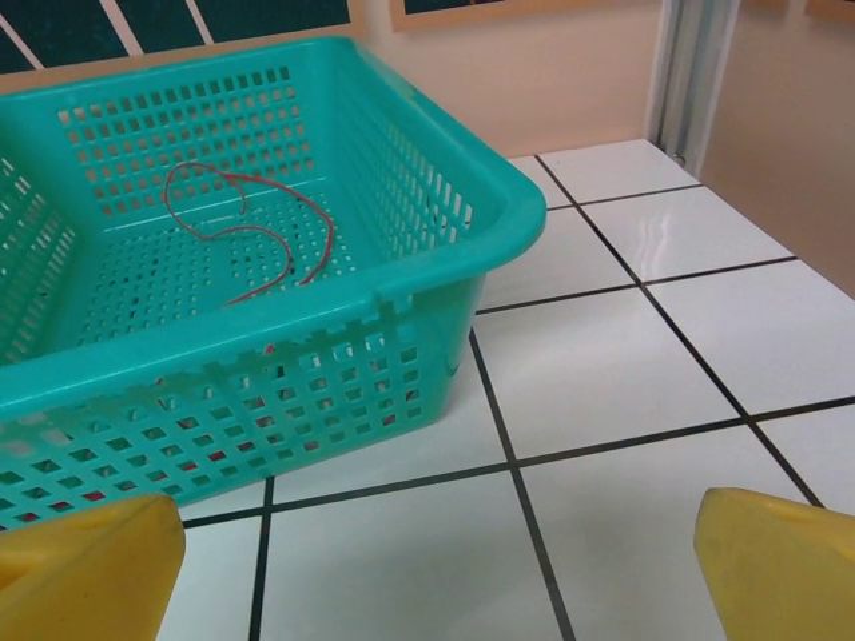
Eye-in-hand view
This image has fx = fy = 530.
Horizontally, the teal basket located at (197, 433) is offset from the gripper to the left.
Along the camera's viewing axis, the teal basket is 0.173 m out.
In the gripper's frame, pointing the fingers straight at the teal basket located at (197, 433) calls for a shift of 0.078 m to the left and 0.037 m down.
